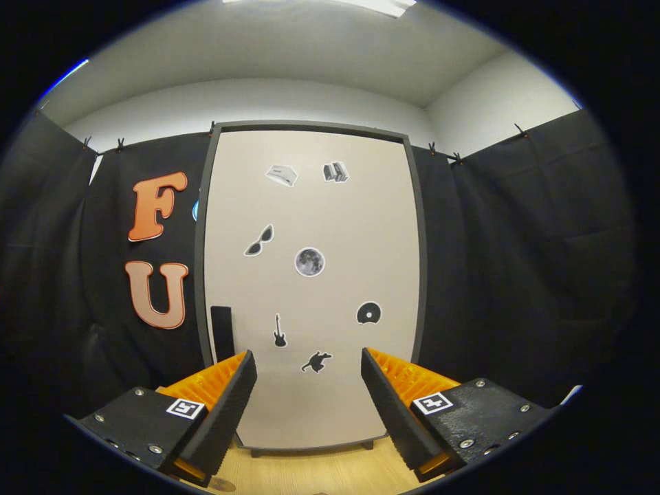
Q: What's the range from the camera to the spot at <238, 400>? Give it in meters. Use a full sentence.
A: The spot at <238, 400> sits 0.088 meters from the camera.
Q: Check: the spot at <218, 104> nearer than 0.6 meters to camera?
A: No.
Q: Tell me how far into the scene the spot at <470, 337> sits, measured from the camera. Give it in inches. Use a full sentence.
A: Looking through the camera, the spot at <470, 337> is about 38.5 inches away.
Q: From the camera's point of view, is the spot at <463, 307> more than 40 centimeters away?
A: Yes.
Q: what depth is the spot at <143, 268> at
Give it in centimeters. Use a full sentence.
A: Relative to the camera, the spot at <143, 268> sits at a depth of 68.0 centimeters.
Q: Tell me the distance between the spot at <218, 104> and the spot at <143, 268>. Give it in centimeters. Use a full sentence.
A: The distance separating the spot at <218, 104> and the spot at <143, 268> is roughly 145.2 centimeters.
